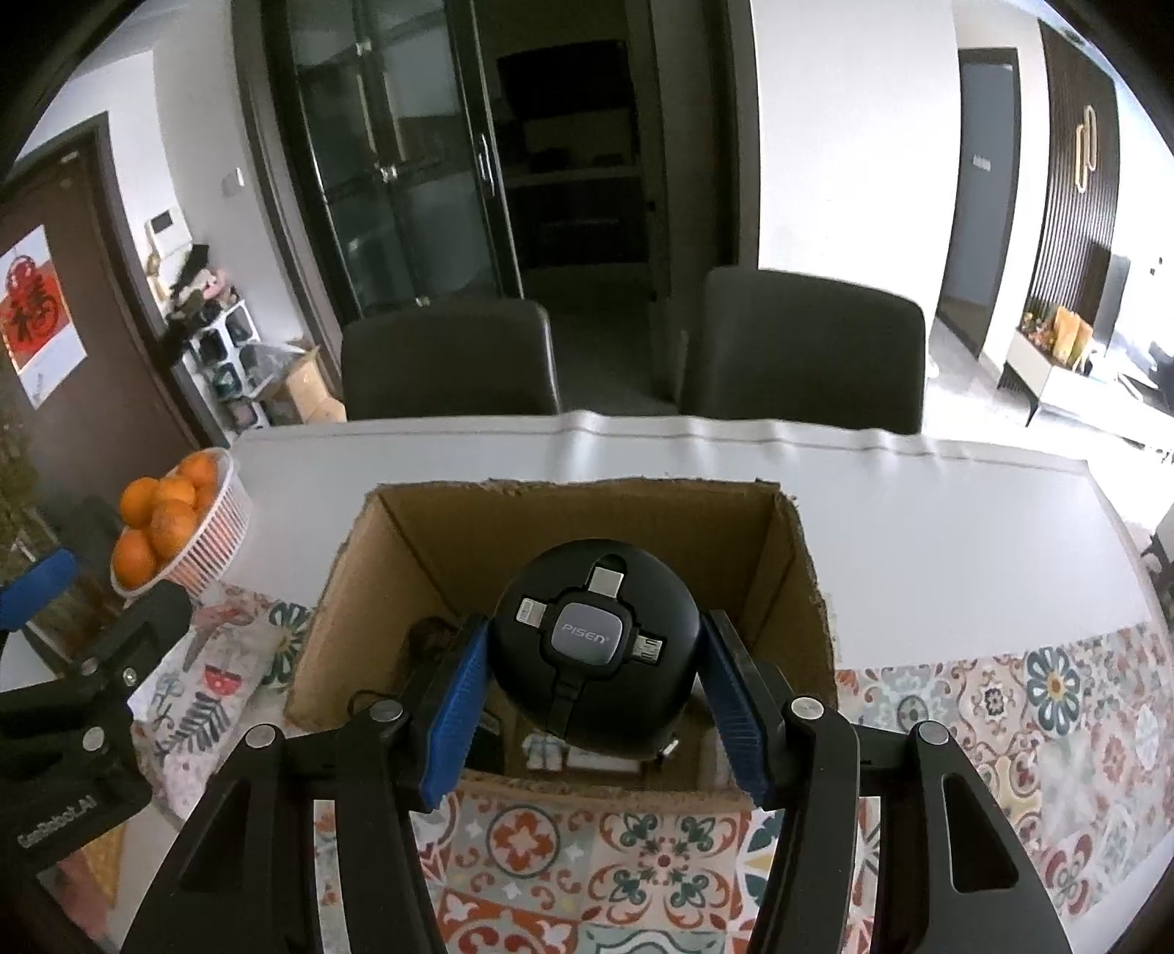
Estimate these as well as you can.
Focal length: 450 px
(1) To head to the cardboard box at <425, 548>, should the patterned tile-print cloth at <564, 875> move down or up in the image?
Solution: Up
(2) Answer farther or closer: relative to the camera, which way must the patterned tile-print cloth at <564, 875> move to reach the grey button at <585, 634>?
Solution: Closer
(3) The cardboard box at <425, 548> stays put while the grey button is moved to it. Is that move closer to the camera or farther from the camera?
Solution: Farther
